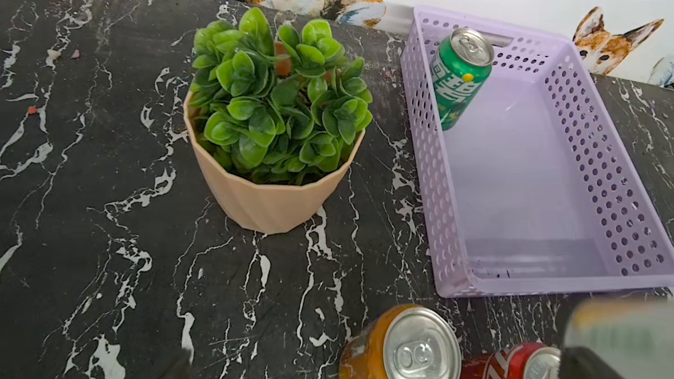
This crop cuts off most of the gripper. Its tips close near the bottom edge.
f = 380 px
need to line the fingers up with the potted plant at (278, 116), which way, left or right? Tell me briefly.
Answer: Left, judging by the image.
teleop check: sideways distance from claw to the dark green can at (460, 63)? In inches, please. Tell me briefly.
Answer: Looks like 3.4 inches to the right.
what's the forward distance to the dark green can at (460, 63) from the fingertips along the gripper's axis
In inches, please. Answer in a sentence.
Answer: I'd say 13.8 inches.
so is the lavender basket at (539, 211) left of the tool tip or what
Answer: No
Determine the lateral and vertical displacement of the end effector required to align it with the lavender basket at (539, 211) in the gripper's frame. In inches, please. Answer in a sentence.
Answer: It's 7.9 inches to the right and 7.6 inches down.
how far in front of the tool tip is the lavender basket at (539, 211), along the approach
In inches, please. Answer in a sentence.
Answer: I'd say 13.2 inches.
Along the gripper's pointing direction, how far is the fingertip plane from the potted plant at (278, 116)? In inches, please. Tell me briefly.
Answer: Roughly 7.3 inches.
